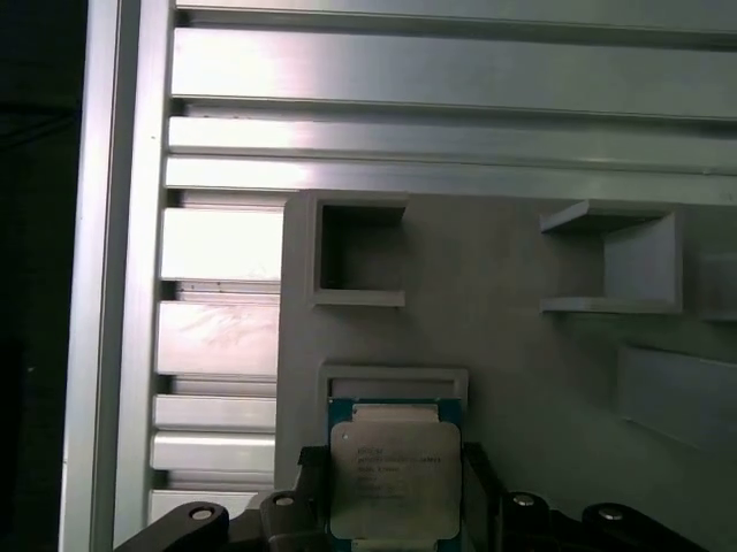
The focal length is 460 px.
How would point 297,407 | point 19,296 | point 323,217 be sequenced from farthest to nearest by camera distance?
point 19,296, point 297,407, point 323,217

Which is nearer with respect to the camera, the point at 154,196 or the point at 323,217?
the point at 323,217

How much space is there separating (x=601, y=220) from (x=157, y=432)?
0.647 ft

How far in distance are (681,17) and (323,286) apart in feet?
0.664

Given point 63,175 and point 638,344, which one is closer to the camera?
point 638,344

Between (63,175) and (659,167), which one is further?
(63,175)

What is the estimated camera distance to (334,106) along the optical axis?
0.200m

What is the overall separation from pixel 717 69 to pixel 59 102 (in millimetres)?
1234

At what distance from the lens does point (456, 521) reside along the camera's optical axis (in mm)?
147

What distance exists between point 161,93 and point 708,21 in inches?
9.65

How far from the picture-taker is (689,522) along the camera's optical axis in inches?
7.45

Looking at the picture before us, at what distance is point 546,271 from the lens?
0.191m

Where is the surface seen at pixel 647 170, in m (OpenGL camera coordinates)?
(0.125, 0.049, -0.201)

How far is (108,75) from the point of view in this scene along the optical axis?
0.196 meters

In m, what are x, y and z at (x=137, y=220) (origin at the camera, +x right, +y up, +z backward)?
(-0.098, 0.026, -0.195)

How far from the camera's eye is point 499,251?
0.627ft

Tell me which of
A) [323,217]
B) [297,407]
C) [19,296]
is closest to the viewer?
[323,217]

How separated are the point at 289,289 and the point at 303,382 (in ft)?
0.127

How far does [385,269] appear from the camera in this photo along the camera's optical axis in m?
0.190

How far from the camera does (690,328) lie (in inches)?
7.55

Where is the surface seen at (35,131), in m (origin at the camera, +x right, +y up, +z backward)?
(-0.706, 0.319, -0.964)

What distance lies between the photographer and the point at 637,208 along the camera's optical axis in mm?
155

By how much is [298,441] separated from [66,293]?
1.056 metres
